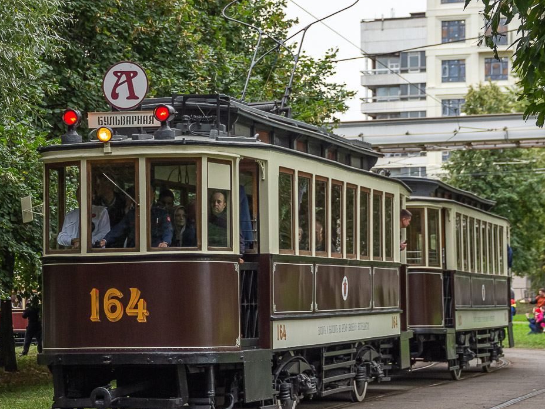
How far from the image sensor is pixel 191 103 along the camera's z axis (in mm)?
11961

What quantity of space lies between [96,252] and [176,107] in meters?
2.12

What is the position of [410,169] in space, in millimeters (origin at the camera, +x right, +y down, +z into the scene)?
(9921, -2507, 79636)

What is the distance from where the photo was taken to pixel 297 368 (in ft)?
41.2

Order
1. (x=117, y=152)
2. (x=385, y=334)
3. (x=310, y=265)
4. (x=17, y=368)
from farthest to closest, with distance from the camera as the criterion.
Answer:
(x=17, y=368) > (x=385, y=334) > (x=310, y=265) > (x=117, y=152)

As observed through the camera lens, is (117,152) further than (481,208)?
No

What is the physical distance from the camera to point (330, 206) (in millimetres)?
13431

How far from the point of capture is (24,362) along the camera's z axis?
25587 millimetres

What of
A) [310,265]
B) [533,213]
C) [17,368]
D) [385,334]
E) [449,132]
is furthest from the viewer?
[533,213]

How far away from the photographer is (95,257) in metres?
10.7

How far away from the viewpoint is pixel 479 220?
22.2 meters

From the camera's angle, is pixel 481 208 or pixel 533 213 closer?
pixel 481 208

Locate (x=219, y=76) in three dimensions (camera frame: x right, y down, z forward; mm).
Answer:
(-1071, -2583, 22114)

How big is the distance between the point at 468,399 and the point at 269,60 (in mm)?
11524

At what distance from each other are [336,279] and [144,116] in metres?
3.67

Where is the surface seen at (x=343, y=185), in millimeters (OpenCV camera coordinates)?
(895, -237, 13856)

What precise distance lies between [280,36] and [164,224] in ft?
51.3

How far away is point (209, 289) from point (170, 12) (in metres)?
11.2

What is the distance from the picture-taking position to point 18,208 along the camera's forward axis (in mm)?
15393

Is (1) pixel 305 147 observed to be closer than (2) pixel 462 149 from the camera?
Yes

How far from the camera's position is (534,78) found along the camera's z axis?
24.5 ft

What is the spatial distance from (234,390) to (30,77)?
5.24 metres

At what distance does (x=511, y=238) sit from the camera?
138 feet
